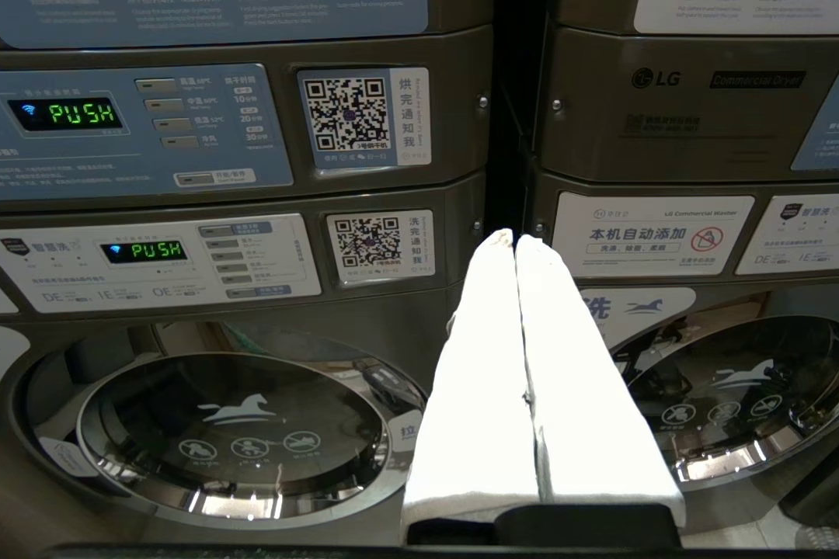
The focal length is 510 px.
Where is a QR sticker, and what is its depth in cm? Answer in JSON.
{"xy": [347, 99], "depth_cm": 40.6}
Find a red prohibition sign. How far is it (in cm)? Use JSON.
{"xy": [706, 239], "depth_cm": 53.9}
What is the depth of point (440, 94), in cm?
41.5
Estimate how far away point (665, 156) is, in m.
0.46
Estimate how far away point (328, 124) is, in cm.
41.8
